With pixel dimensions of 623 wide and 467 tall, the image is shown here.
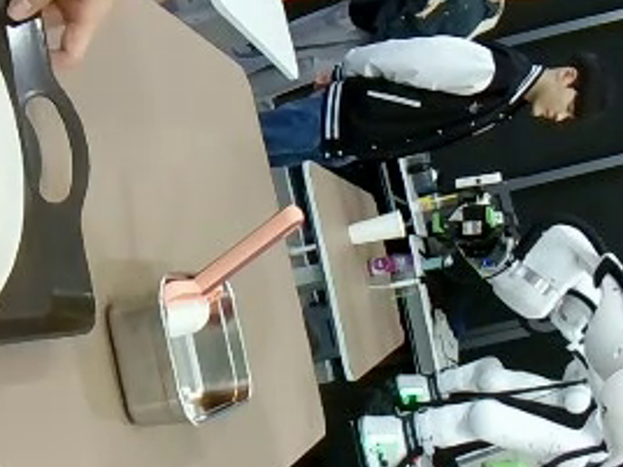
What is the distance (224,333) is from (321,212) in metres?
1.54

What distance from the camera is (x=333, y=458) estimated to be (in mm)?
2116

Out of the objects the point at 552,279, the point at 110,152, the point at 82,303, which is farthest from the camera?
the point at 552,279

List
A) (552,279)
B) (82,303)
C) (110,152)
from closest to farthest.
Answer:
(82,303) < (110,152) < (552,279)

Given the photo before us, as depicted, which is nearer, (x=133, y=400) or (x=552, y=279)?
(x=133, y=400)

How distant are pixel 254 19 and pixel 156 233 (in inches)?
32.61

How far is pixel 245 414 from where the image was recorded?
3.093ft

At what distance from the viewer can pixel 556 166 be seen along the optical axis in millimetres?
4757

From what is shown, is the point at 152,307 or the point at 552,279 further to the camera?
the point at 552,279

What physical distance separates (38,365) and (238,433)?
1.276ft

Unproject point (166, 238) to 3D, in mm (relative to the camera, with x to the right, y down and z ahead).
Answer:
(-145, 4, 835)

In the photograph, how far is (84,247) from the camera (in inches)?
25.94

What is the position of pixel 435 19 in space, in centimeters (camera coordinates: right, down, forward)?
(52.1, -87.8, 338.9)

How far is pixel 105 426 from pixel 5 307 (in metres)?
0.15

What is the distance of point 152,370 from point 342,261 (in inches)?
70.39

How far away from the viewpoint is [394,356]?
118.42 inches

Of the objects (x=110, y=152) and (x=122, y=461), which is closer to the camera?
(x=122, y=461)

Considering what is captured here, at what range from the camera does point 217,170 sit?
1.05 m

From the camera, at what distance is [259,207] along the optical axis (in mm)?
1213

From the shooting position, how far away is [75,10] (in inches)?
23.45

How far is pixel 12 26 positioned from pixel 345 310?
1.80 metres

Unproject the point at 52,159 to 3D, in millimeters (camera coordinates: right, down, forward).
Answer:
(-202, -59, 639)

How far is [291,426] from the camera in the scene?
110.7 cm
